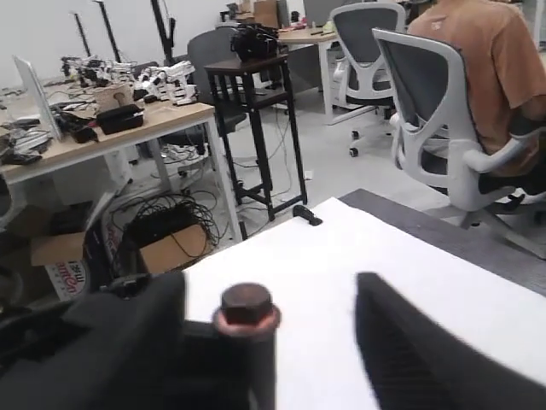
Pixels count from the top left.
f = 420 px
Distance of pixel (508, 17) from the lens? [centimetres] 121
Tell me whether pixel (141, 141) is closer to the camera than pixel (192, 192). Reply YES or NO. YES
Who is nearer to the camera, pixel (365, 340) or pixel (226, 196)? pixel (365, 340)
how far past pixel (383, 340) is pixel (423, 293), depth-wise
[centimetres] 46
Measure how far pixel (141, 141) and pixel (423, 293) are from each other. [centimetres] 133
